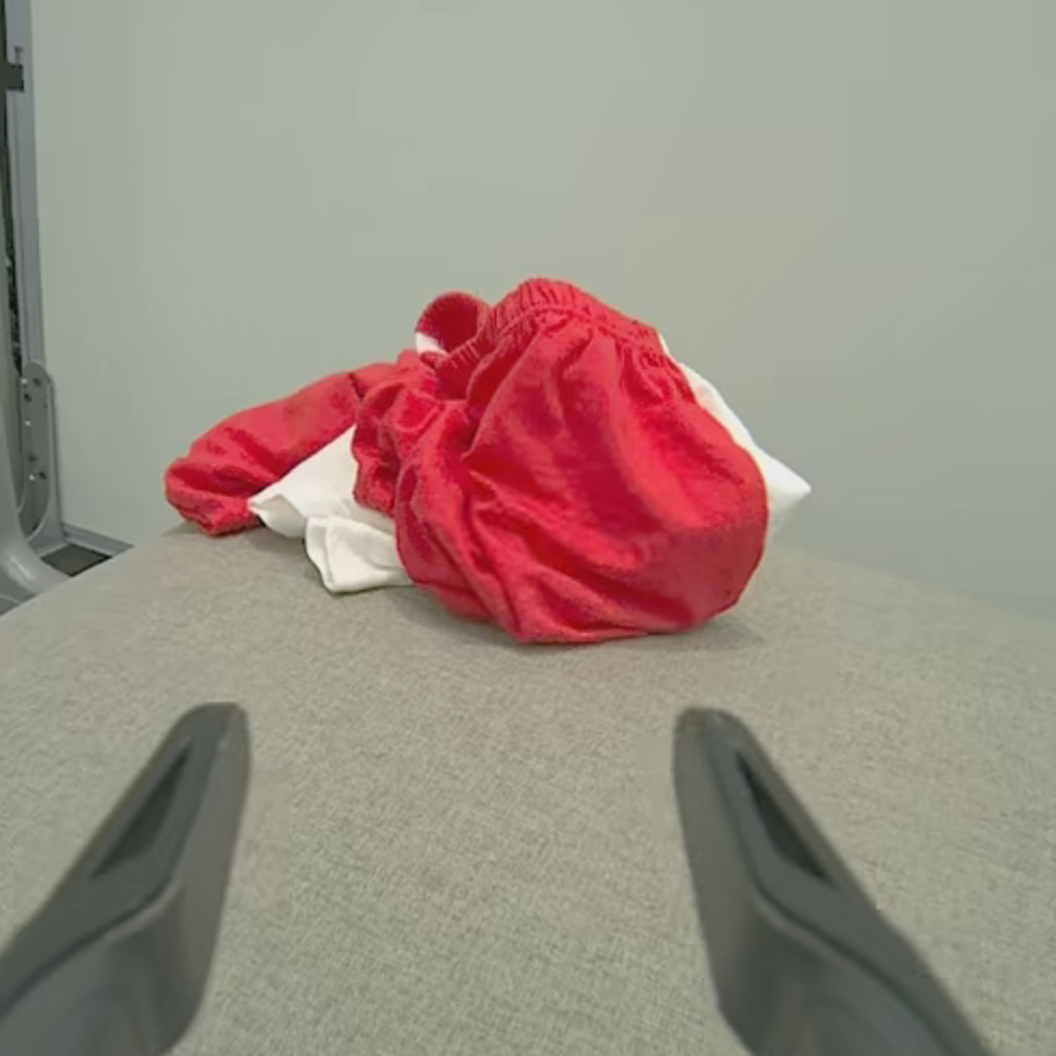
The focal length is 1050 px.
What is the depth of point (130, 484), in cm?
104.5
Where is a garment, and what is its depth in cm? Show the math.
Pixel: (566, 489)
Edge pixels: (436, 592), (578, 288)
Span in pixels = √((578 − 436)² + (592 − 288)²) = 336 px
Physical span ≈ 12.2 cm
Depth = focal length × physical span ÷ span in pixels = 1050 × 12.2 ÷ 336 = 38.1 cm
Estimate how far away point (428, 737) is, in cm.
33.9
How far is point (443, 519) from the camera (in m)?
0.379
